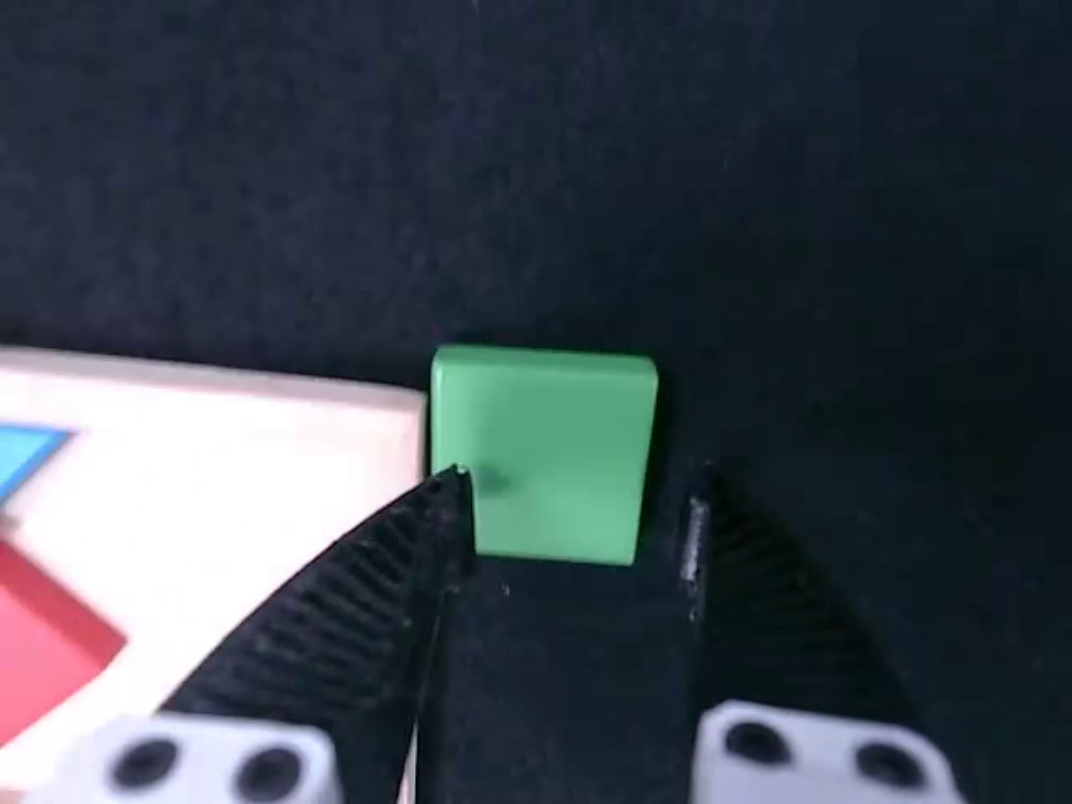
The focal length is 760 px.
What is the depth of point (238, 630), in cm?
9.2
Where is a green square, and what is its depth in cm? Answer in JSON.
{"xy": [548, 427], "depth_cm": 12.5}
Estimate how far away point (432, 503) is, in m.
0.118
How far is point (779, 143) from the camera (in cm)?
11.2
